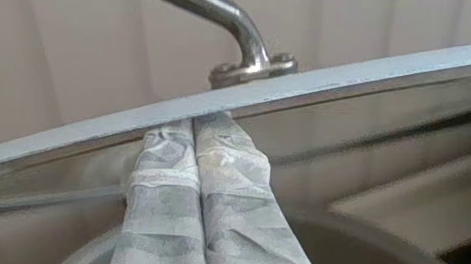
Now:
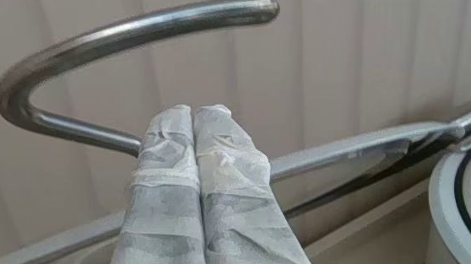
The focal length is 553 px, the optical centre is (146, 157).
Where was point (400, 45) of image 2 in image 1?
out of view
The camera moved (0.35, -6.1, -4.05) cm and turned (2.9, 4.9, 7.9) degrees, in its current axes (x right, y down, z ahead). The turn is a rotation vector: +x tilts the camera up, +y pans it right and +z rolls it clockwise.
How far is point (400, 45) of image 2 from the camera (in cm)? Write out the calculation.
In image 1: out of view, so can't triangulate
Depth ≈ 54.7 cm
